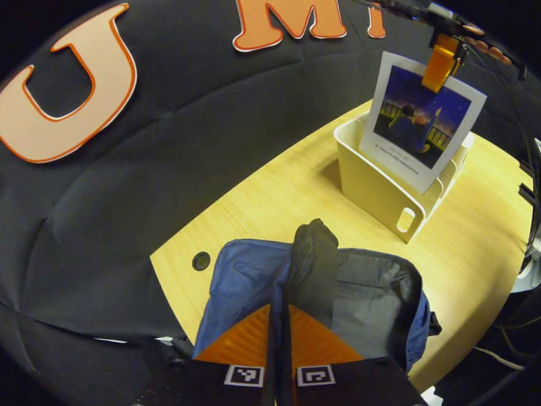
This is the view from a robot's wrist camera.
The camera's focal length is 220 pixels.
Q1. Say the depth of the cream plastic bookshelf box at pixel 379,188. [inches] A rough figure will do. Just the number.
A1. 14

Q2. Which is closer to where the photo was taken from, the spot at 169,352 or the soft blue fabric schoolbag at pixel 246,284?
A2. soft blue fabric schoolbag at pixel 246,284

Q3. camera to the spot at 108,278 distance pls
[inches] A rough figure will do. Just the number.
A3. 16

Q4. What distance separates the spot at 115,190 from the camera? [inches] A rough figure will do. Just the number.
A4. 14

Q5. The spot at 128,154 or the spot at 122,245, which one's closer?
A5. spot at 128,154

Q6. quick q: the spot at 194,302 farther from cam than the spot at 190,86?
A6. Yes.

